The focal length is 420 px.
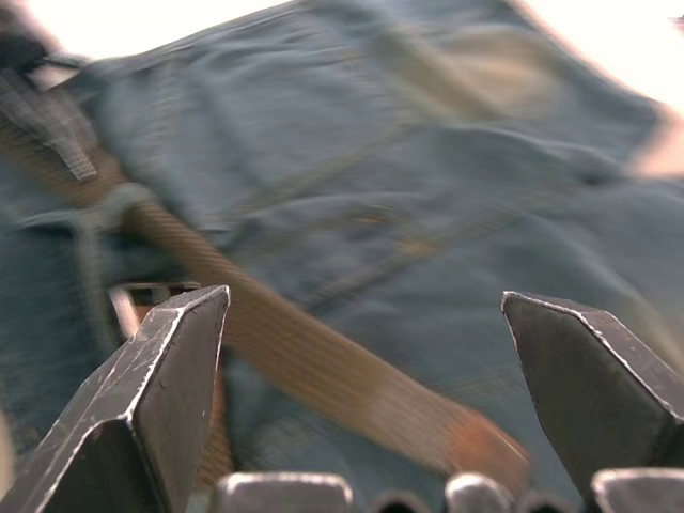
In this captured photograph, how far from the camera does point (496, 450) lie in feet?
0.66

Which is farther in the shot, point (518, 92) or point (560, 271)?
point (518, 92)

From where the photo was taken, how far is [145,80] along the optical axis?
0.905 feet

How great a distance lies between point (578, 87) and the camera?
14.61 inches

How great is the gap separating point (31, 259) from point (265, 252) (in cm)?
11.3

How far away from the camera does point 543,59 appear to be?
1.274 ft

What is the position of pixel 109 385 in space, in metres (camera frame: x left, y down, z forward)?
(0.035, 0.019, 0.062)

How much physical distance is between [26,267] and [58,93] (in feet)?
0.40

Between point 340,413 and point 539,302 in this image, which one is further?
point 340,413

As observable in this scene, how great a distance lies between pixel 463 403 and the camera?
0.21m

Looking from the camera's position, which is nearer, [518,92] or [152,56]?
[152,56]

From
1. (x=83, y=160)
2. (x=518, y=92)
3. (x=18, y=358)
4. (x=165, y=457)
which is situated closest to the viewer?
(x=165, y=457)

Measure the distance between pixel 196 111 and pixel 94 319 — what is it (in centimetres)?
14.5

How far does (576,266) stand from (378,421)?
0.16 metres

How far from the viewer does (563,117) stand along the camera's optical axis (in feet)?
1.12

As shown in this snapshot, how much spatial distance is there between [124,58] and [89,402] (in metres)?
0.30

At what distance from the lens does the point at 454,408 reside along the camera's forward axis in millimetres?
207

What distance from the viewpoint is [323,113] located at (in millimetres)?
292

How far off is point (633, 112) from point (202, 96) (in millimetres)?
356

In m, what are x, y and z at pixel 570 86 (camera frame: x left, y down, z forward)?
(-0.202, -0.153, 0.370)

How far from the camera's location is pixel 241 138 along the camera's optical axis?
10.45 inches

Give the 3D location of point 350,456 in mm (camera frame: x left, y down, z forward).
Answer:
(-3, 89, 189)

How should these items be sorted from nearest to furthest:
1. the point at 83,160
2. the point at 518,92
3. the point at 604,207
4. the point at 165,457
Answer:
the point at 165,457 → the point at 83,160 → the point at 604,207 → the point at 518,92
